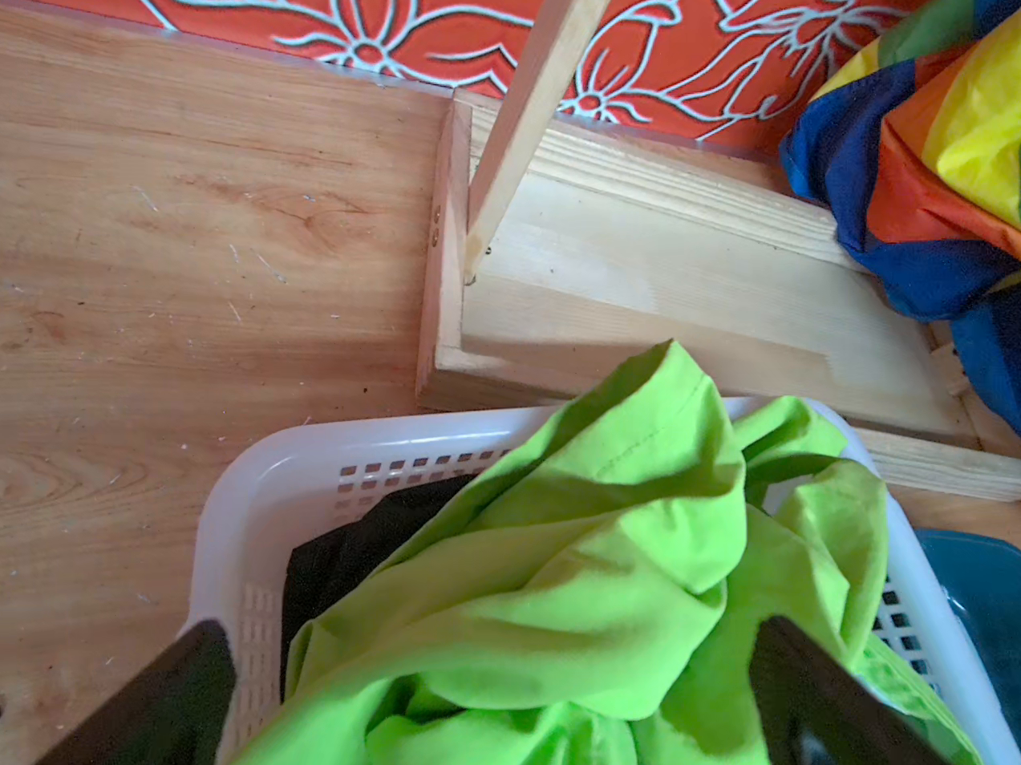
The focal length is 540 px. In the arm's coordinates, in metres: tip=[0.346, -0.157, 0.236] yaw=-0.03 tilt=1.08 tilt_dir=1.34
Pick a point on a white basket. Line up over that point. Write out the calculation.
White basket: at (310, 478)
Going straight down, the gripper lands at: (397, 671)
Error right in the picture ≈ -0.031 m
Error up in the picture ≈ 0.065 m
Picture right, in the arm's axes = (cos(yaw), sin(yaw)) = (cos(-0.03), sin(-0.03)) = (1.000, -0.030)
Picture up, in the arm's axes = (-sin(yaw), cos(yaw)) = (0.030, 1.000)
Move = error right × picture right + error up × picture up = -0.031 × (1.000, -0.030) + 0.065 × (0.030, 1.000) = (-0.029, 0.066) m
Target = tip + move = (0.346, -0.157) + (-0.029, 0.066) = (0.317, -0.091) m
Length of the move = √((-0.029)² + 0.066²) = 0.072 m
Already lined up (within 0.02 m)? 0.072 ≥ 0.02, so no
